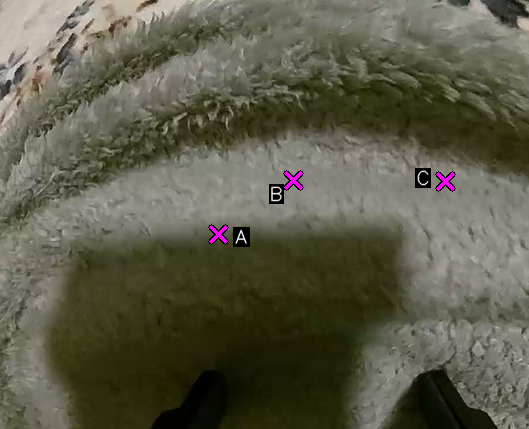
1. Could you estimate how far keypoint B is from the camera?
11.1 centimeters
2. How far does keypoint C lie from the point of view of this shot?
9.7 centimeters
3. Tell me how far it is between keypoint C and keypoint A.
7.2 centimeters
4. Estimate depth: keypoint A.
11.3 centimeters
